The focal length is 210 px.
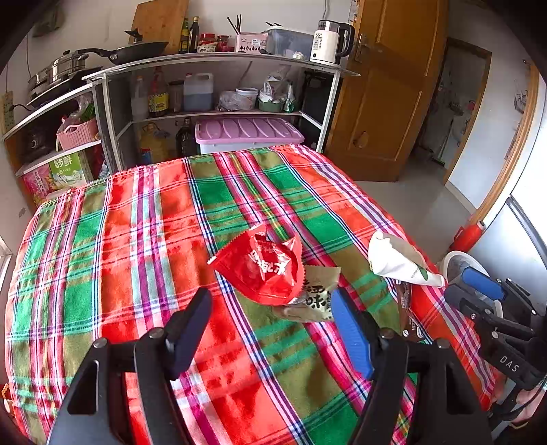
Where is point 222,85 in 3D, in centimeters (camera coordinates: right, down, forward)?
(-28.0, -86.6, 96.3)

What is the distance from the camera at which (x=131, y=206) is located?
229 mm

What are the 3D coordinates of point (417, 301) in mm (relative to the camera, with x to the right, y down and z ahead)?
(168, 75, 190)

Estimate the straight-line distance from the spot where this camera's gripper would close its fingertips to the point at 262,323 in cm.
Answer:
4.9

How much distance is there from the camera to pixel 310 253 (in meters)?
0.221

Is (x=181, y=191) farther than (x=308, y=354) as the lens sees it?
Yes

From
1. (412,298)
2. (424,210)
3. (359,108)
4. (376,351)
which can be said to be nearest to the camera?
(376,351)

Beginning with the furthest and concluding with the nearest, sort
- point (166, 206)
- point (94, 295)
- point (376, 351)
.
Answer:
point (166, 206) → point (94, 295) → point (376, 351)

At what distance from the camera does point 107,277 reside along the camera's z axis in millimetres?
161

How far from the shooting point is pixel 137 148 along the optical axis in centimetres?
97.3

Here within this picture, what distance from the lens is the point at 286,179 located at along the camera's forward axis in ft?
1.041

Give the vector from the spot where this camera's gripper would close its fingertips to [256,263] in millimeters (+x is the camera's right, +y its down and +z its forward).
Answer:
(-14, -8, 69)

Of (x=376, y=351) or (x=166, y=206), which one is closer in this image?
(x=376, y=351)

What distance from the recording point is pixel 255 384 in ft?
0.418

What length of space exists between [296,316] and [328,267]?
0.064m

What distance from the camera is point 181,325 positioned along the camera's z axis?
0.254 ft

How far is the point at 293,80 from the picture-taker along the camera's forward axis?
1041 millimetres

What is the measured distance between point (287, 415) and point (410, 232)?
1.322 metres

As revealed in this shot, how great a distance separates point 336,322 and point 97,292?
0.210m

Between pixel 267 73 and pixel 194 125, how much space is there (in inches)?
21.26

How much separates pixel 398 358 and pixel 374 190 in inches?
60.07

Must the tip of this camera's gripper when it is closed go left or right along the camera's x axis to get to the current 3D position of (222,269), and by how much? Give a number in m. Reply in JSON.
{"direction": "left", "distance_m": 0.043}

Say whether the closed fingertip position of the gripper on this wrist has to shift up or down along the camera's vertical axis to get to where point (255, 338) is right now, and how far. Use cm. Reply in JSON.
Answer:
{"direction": "down", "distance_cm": 4.6}

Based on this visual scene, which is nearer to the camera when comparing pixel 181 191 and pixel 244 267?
pixel 244 267

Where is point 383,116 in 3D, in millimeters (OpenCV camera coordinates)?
(710, -747, 1028)

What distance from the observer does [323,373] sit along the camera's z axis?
0.452ft

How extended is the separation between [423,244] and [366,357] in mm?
1345
